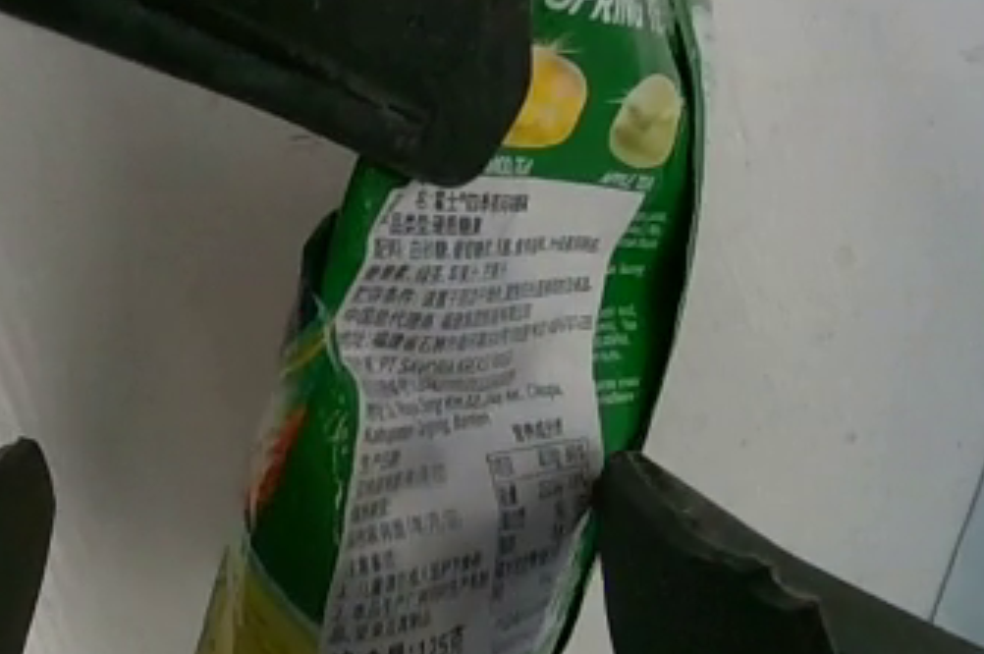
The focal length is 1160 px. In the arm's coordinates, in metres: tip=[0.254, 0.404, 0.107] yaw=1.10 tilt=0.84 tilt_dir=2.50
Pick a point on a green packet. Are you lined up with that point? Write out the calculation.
Green packet: pixel (481, 325)
Going straight down, the gripper lands at: (320, 478)
Error right in the image ~ 0.014 m
Error up in the image ~ 0.021 m
Image right, in the arm's axes = (cos(yaw), sin(yaw)) = (cos(1.10), sin(1.10)) = (0.454, 0.891)
Image up, in the arm's axes = (-sin(yaw), cos(yaw)) = (-0.891, 0.454)
Move = error right * image right + error up * image up = 0.014 * (0.454, 0.891) + 0.021 * (-0.891, 0.454) = (-0.012, 0.022) m
Target = tip + move = (0.254, 0.404) + (-0.012, 0.022) = (0.242, 0.426) m
Length of the move = sqrt((-0.012)**2 + 0.022**2) = 0.025 m
Lined up (within 0.02 m)? 0.025 >= 0.02, so no
